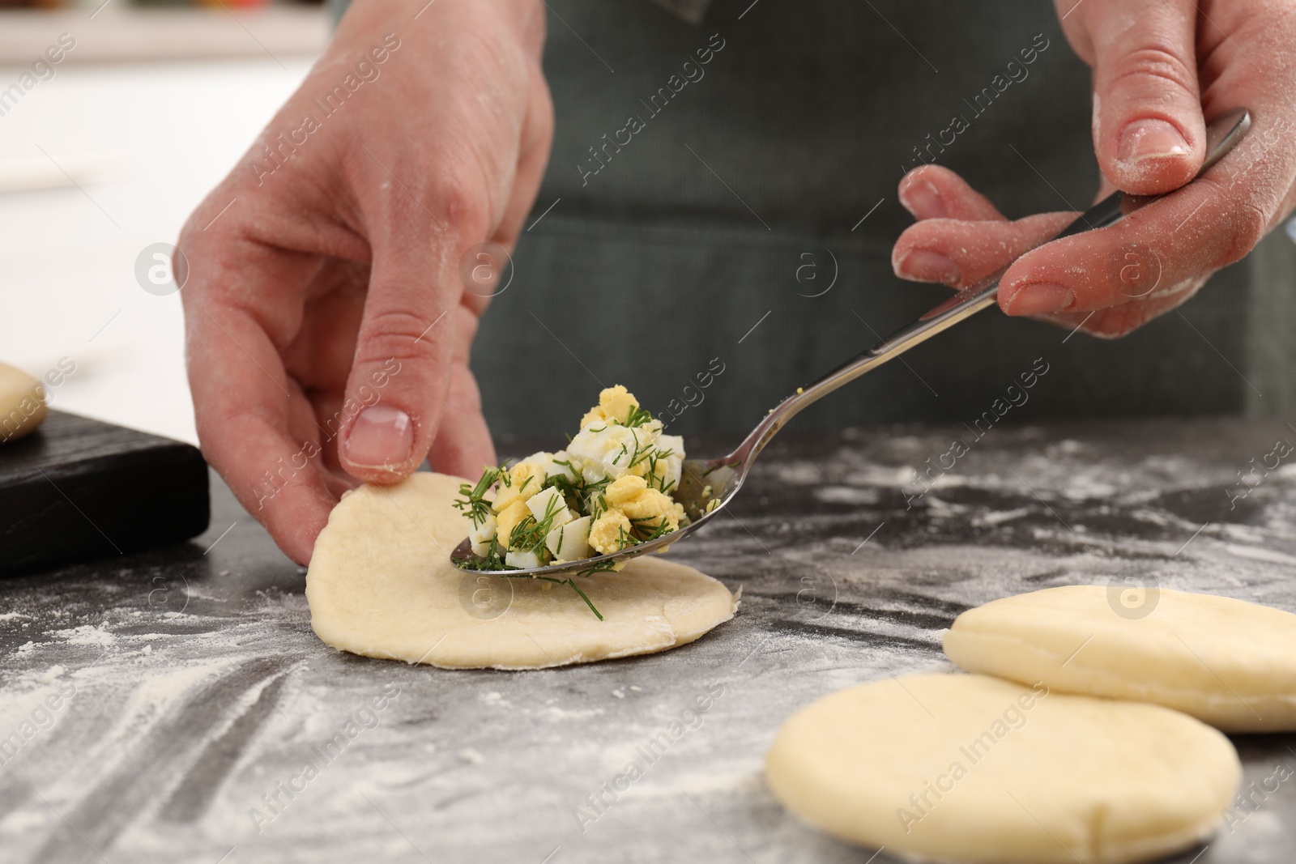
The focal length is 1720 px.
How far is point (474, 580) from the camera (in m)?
0.356
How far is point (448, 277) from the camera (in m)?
0.369
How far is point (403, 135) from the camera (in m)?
0.381
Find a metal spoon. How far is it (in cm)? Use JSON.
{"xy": [846, 373], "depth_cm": 36.0}
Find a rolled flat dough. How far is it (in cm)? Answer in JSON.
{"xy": [481, 613], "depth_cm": 33.8}
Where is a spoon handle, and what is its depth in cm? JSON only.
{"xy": [975, 294], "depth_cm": 35.6}
